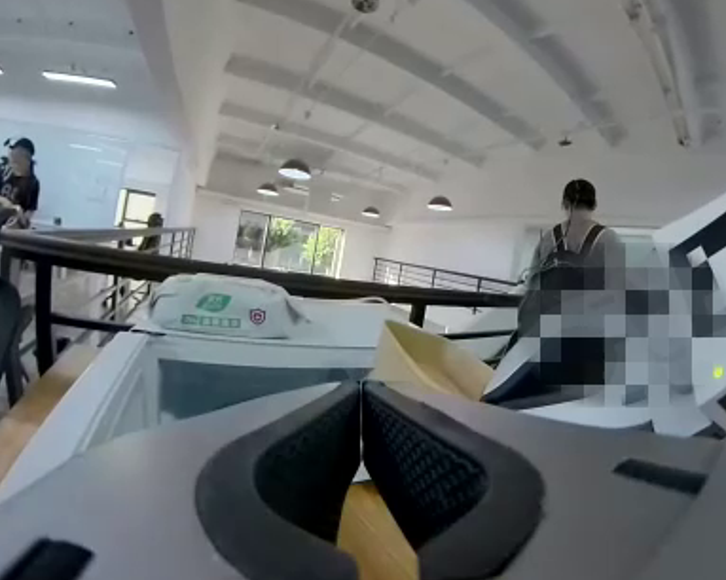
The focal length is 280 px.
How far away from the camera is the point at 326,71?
138.17 inches

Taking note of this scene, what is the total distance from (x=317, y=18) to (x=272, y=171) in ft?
11.427

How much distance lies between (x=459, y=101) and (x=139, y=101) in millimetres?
5153

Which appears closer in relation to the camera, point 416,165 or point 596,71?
point 596,71

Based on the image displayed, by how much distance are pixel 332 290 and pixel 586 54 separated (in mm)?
4119

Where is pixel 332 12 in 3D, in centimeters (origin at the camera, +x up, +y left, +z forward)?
(322.3, 36.1, 241.5)

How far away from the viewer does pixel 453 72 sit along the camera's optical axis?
3.231 m

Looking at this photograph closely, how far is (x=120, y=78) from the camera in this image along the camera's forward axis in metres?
2.803

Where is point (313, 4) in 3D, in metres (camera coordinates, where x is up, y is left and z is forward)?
(3.255, 0.581, 2.310)

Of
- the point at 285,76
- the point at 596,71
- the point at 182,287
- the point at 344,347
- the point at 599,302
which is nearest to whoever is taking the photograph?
the point at 599,302

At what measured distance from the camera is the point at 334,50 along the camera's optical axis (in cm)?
299.8

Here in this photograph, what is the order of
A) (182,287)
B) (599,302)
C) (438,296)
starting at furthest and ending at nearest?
(438,296) → (182,287) → (599,302)

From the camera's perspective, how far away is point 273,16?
2433mm

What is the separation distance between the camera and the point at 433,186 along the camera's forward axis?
6.311 metres

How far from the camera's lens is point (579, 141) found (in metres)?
4.197

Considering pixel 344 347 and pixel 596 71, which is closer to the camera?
pixel 344 347

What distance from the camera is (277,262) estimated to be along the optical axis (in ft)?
18.615

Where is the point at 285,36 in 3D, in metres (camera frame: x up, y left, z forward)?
(3.293, 1.046, 2.825)

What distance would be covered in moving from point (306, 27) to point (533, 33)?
2.750 metres

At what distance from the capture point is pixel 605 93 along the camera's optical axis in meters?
2.750

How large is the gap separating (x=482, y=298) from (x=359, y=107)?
433.9 cm

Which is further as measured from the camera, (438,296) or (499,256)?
(499,256)

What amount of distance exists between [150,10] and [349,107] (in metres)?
3.981
